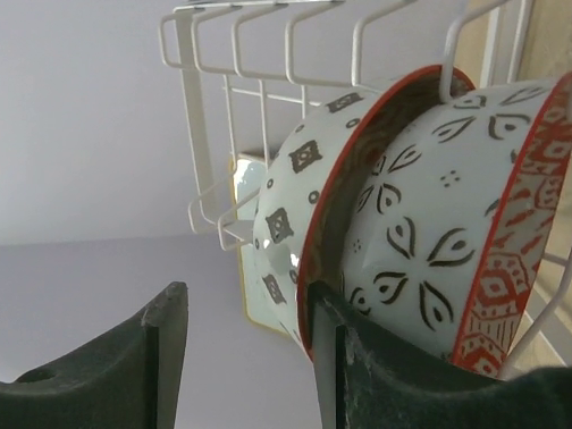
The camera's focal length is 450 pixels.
The diamond-patterned bowl at (295, 210) is on the left or the right of the end effector? Tell me briefly.
Answer: I'm going with right.
By how much, and which way, is the leaf-patterned bowl at (437, 228) off to the side of the gripper? In inches, please. A rough figure will do. Tell me briefly.
Answer: Maybe 2 in right.
So how far away from us is the diamond-patterned bowl at (295, 210) in this picture? In inches, please. A rough figure will do. Tell me briefly.
Answer: Its depth is about 5 in.
